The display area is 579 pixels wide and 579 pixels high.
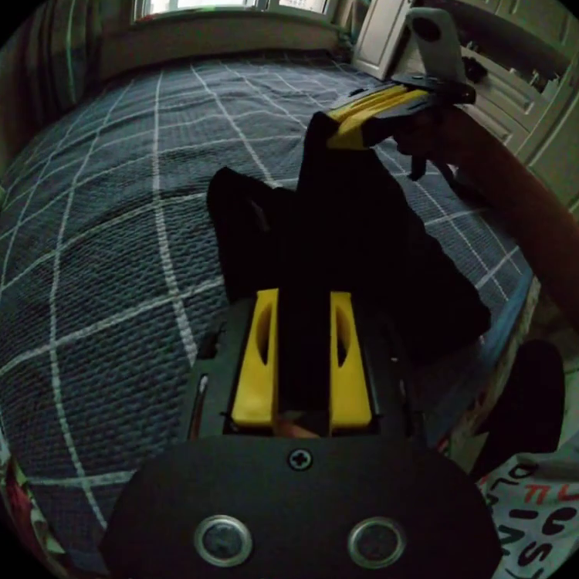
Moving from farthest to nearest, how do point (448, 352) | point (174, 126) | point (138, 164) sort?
point (174, 126)
point (138, 164)
point (448, 352)

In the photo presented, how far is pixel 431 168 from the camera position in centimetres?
84.2

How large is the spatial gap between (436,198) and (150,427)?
1.083 meters

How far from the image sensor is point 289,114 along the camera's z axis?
0.836 meters

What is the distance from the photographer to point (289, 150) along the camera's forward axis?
66.4 centimetres

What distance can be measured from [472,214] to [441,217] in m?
0.271

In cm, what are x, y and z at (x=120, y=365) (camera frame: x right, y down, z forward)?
(-28.2, 12.3, 28.5)

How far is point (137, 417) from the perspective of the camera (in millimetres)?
254

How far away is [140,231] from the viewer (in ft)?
1.346

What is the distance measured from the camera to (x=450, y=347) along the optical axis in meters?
0.392

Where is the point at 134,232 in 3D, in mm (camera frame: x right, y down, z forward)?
(-345, -126, 408)

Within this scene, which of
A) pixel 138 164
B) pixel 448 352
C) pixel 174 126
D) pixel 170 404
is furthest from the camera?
pixel 174 126

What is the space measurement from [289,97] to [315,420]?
4.888 ft

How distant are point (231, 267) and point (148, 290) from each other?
0.162 metres

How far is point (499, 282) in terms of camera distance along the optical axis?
1.837 ft

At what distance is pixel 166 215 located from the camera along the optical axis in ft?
1.455

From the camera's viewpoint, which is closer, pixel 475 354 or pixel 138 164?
pixel 475 354

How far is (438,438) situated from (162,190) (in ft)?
2.714

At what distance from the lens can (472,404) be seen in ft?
1.122

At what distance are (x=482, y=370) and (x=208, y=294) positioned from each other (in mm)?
634

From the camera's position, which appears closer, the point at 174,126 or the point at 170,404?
the point at 170,404

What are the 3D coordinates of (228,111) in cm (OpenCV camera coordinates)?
(-28.3, -78.3, 75.6)
